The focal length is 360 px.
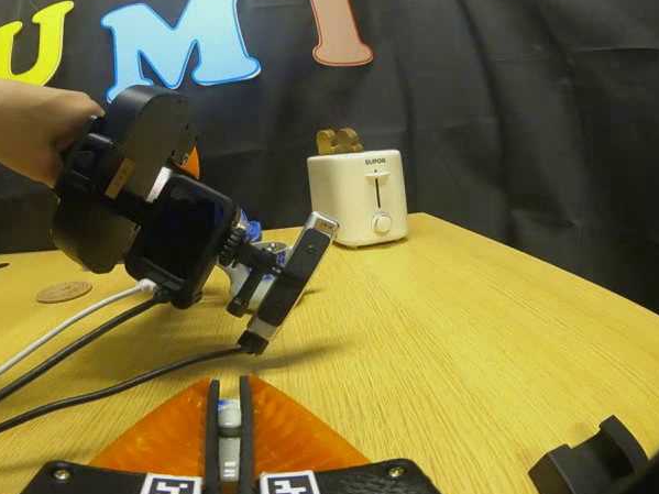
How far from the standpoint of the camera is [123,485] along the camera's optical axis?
0.180 feet

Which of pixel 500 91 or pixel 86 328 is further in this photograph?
pixel 500 91

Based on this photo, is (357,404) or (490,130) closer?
(357,404)

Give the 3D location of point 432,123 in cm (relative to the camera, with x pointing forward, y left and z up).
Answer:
(75.8, -25.9, 31.2)

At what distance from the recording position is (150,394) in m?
0.217

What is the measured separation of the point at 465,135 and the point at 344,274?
0.524 meters

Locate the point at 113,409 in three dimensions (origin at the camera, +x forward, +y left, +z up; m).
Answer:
(0.192, 0.142, -0.138)

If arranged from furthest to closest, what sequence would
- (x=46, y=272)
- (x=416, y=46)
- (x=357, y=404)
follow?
(x=416, y=46) → (x=46, y=272) → (x=357, y=404)

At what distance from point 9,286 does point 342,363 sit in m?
0.571

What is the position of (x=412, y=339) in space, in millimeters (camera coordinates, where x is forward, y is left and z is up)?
(288, -74, -88)

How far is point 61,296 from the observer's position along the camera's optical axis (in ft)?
1.274

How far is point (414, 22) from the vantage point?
0.700 meters

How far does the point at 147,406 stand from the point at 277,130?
645mm

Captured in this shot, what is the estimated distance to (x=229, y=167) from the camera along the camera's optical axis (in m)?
0.696

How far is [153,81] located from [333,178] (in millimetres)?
467

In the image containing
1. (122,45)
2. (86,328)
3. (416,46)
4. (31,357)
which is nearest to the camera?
(31,357)

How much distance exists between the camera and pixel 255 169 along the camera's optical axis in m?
0.710

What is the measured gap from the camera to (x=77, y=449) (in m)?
0.144

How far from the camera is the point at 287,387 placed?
231 millimetres

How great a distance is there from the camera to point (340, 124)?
28.79 inches

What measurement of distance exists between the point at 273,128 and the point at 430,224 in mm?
393

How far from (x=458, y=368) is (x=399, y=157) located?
39.4cm

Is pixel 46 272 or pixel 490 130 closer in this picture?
pixel 46 272
